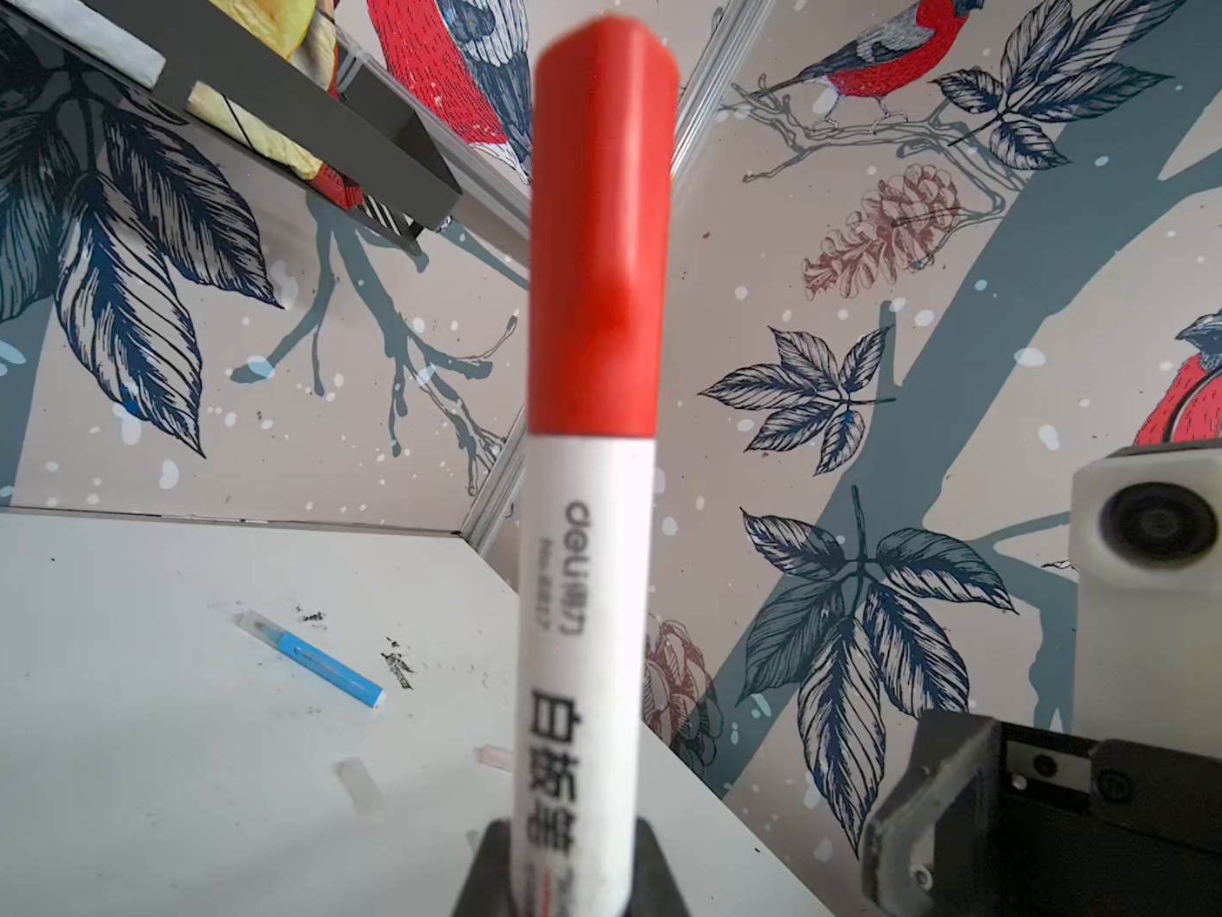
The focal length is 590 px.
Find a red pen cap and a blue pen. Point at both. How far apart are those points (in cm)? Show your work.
Red pen cap: at (605, 96), depth ≈ 5.6 cm
Blue pen: at (251, 621), depth ≈ 50.0 cm
Gap across the image ≈ 29.8 cm
Depth gap = 50.0 − 5.6 = 44.4 cm
Total distance = √(gap across the image² + depth gap²) = √(29.8² + 44.4²) = 53.5 cm
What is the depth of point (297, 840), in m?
0.360
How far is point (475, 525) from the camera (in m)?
0.945
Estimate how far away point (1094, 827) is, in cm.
15.7
